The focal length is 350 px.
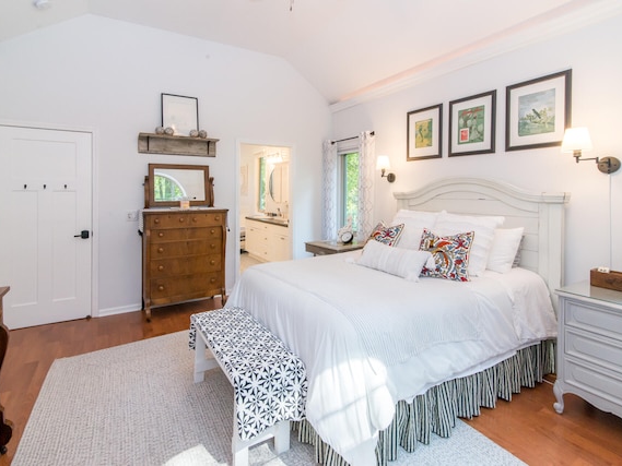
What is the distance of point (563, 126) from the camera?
9.00ft

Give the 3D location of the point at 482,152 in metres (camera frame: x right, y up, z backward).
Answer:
(1.61, 0.76, -3.30)

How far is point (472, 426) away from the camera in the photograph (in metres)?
2.10

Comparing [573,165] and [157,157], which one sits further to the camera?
[157,157]

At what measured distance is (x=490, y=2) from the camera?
284 cm

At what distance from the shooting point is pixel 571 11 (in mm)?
2622

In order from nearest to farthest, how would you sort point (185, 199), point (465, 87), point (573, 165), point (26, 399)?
point (26, 399)
point (573, 165)
point (465, 87)
point (185, 199)

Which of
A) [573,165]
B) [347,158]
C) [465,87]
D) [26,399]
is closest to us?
[26,399]

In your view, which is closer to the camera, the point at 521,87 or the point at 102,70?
the point at 521,87

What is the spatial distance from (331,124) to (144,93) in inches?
105

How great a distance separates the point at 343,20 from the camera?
3.73 meters

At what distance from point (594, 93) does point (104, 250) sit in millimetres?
4715

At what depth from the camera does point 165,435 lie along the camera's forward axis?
1939 mm

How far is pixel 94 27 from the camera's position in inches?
143

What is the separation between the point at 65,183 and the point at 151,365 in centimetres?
221

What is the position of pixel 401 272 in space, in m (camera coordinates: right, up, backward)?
(0.65, -0.28, -2.50)

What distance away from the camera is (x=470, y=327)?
2095 millimetres

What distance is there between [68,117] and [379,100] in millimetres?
3553

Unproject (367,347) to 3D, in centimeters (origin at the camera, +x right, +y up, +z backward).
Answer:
(27, -54, -166)

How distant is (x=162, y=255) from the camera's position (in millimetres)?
3715

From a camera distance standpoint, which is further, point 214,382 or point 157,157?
point 157,157

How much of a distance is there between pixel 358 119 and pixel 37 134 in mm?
3742

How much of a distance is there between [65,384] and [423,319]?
8.22 feet
